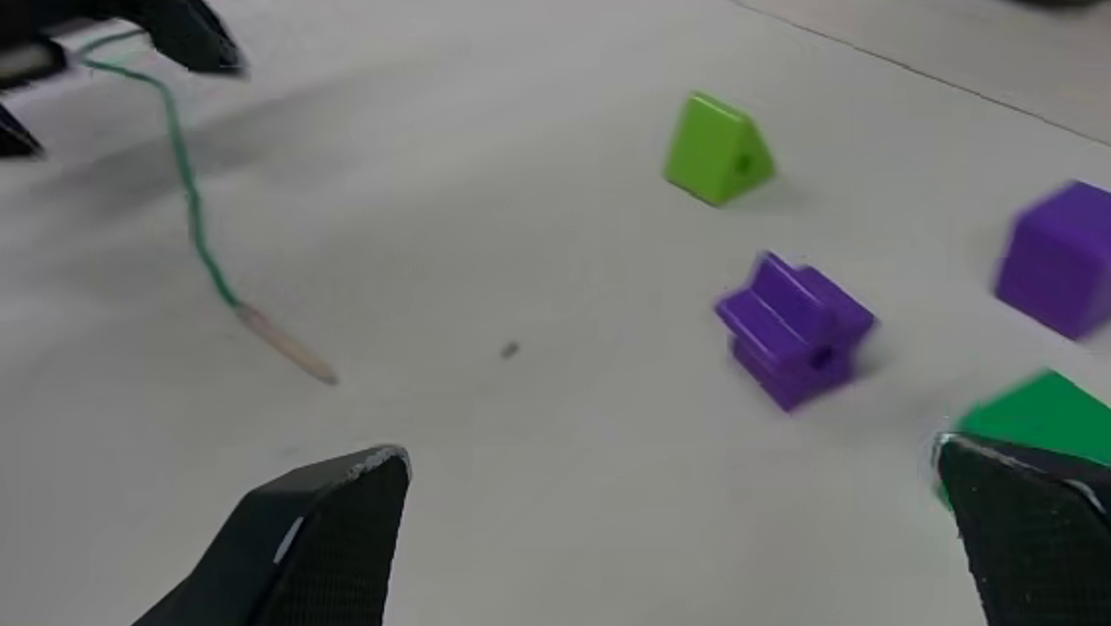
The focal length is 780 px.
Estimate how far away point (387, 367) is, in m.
0.229
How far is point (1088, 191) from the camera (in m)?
0.213
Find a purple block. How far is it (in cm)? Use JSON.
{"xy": [1082, 248], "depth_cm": 20.0}
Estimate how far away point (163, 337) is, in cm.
25.0
